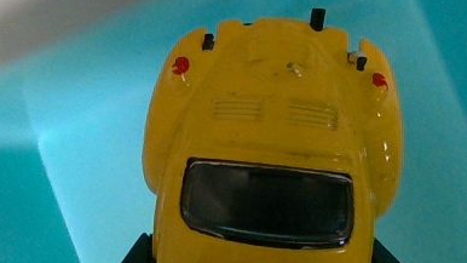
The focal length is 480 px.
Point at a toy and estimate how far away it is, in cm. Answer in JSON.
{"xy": [265, 240], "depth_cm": 7.3}
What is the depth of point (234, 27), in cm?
8.8
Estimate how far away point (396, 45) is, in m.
0.25
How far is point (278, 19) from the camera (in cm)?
8.7
